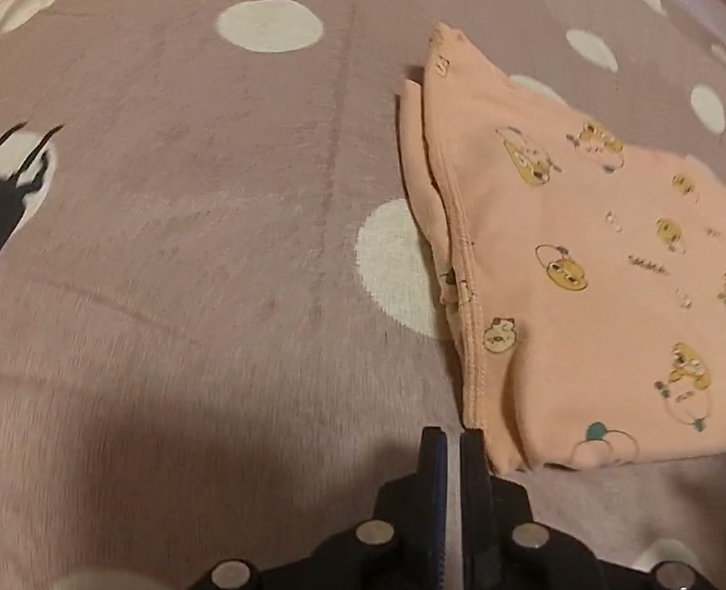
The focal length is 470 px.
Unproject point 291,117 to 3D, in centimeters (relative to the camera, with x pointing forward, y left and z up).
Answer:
(21.3, 3.7, 8.5)

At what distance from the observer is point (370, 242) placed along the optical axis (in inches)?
7.38

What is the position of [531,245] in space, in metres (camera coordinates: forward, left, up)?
(0.198, -0.075, 0.023)

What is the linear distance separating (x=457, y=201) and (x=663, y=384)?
127mm

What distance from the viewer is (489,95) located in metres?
0.25

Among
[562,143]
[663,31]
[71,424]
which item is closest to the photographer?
[71,424]

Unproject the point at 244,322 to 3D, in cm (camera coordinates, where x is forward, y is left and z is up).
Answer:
(15.5, 4.1, -0.9)

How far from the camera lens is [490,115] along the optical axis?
23.9 cm

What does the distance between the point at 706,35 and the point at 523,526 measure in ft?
2.63

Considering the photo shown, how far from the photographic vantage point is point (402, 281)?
18.2 cm

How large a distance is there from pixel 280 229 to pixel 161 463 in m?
0.10

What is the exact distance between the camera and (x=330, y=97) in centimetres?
22.8

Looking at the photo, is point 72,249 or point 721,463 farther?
point 721,463

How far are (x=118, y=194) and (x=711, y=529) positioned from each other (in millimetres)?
304

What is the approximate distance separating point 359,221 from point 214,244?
0.06 metres

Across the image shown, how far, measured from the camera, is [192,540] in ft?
0.38

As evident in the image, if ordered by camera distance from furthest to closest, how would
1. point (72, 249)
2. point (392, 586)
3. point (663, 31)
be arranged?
point (663, 31) > point (72, 249) > point (392, 586)

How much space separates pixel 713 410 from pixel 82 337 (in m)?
0.27

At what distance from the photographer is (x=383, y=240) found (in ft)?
0.62

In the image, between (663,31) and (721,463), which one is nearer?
(721,463)

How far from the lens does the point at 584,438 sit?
0.15 m

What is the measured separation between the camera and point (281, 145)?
201mm

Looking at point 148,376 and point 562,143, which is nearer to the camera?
point 148,376
